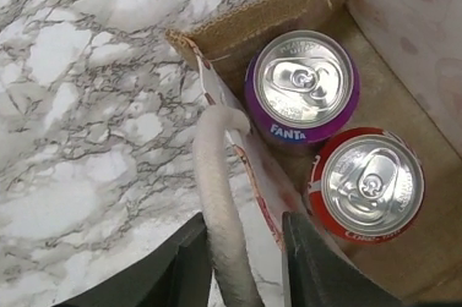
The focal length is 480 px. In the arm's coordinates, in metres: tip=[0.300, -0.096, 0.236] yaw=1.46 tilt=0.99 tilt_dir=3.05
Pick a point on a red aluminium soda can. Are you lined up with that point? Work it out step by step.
Red aluminium soda can: at (365, 190)
Where the gripper would land, going straight down: (247, 222)
Gap right in the picture ≈ 0.054 m
Gap up in the picture ≈ 0.016 m
Picture right, in the arm's axes = (cos(yaw), sin(yaw)) = (cos(1.46), sin(1.46)) = (0.111, 0.994)
Picture up, in the arm's axes = (-sin(yaw), cos(yaw)) = (-0.994, 0.111)
Move = gap right * picture right + gap up * picture up = 0.054 * (0.111, 0.994) + 0.016 * (-0.994, 0.111) = (-0.010, 0.055) m
Goal = tip + move = (0.300, -0.096) + (-0.010, 0.055) = (0.290, -0.041) m
Length of the move = sqrt((-0.010)^2 + 0.055^2) = 0.056 m
Lined up (within 0.02 m)? 0.056 >= 0.02, so no
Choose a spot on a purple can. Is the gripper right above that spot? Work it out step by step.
Purple can: at (303, 86)
Where the gripper would land, going straight down: (247, 222)
Gap right in the picture ≈ 0.022 m
Gap up in the picture ≈ 0.073 m
Picture right, in the arm's axes = (cos(yaw), sin(yaw)) = (cos(1.46), sin(1.46)) = (0.111, 0.994)
Picture up, in the arm's axes = (-sin(yaw), cos(yaw)) = (-0.994, 0.111)
Move = gap right * picture right + gap up * picture up = 0.022 * (0.111, 0.994) + 0.073 * (-0.994, 0.111) = (-0.070, 0.030) m
Goal = tip + move = (0.300, -0.096) + (-0.070, 0.030) = (0.230, -0.066) m
Length of the move = sqrt((-0.070)^2 + 0.030^2) = 0.076 m
Lined up (within 0.02 m)? 0.076 >= 0.02, so no
